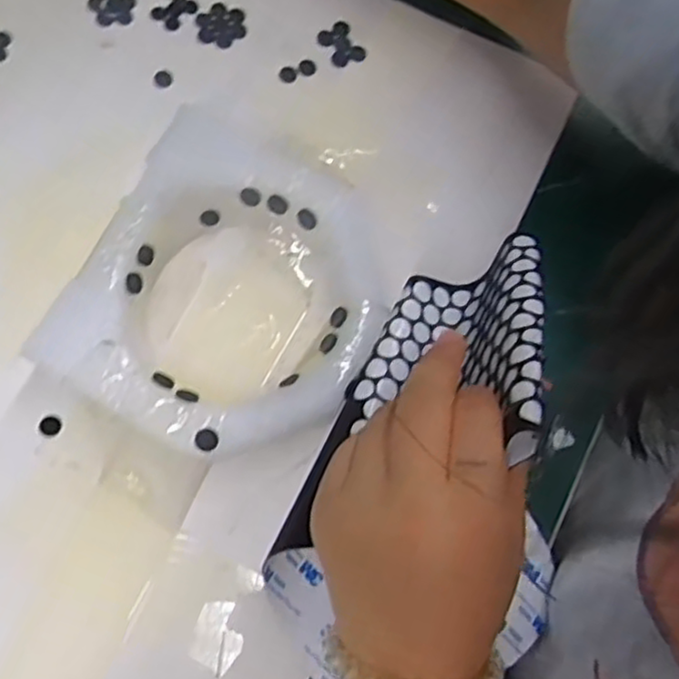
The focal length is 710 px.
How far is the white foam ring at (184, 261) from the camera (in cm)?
34.2
